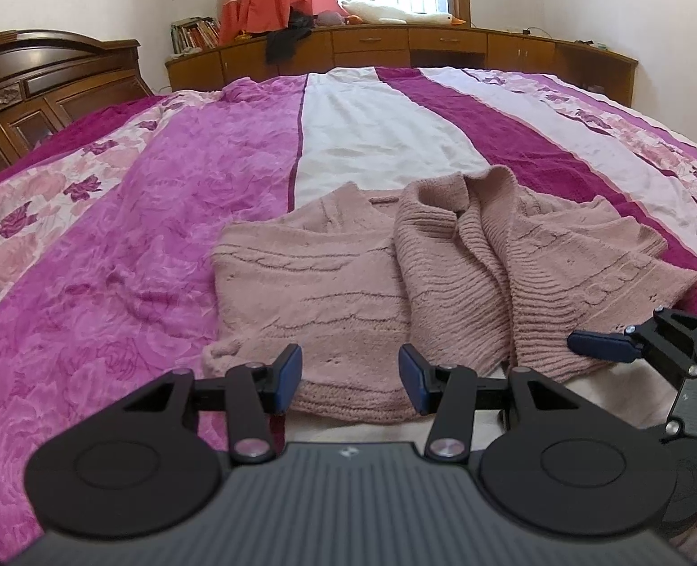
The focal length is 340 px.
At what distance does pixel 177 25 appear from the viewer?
5.445 ft

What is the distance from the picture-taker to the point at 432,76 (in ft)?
3.39

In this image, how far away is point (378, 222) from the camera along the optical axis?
33.5 centimetres

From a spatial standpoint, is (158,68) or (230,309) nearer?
(230,309)

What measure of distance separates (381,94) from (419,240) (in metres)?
0.74

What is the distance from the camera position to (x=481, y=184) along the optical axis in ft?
0.86

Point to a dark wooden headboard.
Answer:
(52,96)

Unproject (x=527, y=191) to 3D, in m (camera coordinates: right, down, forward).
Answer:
(0.213, -0.107, 0.346)

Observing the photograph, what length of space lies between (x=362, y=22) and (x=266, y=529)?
2570 mm

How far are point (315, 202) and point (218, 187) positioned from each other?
0.572 feet

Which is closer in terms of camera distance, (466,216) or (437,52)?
(466,216)

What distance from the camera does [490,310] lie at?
205 mm

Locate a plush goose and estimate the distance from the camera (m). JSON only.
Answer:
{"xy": [390, 12], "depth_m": 1.785}

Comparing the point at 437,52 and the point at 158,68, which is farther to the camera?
the point at 437,52

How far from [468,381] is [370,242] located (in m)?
0.21

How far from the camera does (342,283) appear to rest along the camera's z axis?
0.23 meters

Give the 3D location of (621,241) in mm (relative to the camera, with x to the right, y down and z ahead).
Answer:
(289, -40, 263)

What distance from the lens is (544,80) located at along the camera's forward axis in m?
1.04

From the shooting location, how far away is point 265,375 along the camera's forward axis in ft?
0.34

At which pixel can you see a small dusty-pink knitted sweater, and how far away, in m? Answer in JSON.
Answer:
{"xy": [345, 280], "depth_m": 0.229}
